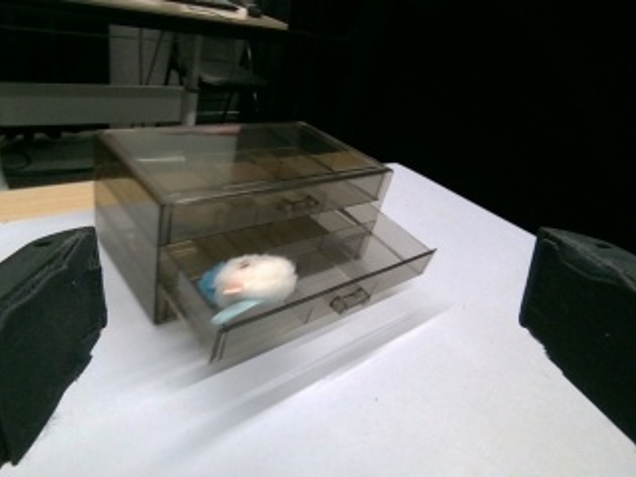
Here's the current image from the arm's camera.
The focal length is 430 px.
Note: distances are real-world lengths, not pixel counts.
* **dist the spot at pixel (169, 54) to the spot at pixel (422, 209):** 1603 millimeters.
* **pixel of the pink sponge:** Can't see any pink sponge.
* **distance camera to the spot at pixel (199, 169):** 316 millimeters.
